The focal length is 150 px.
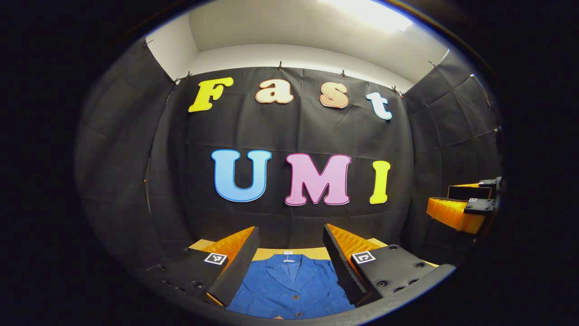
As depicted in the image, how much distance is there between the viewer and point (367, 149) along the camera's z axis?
77.3cm

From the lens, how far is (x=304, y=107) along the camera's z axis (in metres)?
0.778

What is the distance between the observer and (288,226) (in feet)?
2.442

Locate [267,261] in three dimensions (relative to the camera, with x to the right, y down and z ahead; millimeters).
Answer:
(-109, 518, 546)

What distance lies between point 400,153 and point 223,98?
4.152 ft

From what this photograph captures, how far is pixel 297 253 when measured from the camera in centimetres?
66.9

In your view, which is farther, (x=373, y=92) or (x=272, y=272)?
(x=373, y=92)

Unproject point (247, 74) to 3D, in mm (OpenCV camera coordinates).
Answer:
(-299, -745, 793)

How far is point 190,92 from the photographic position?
0.782 meters

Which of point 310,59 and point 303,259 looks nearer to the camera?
point 303,259

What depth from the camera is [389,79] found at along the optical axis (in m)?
0.923

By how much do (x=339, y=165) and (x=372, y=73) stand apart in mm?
1122

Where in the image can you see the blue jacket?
[289, 290]

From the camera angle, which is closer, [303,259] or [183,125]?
[303,259]

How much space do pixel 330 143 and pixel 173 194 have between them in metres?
1.063

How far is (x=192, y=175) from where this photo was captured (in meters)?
0.747

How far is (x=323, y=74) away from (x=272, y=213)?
3.582 feet

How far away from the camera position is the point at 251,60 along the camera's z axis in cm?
88.8
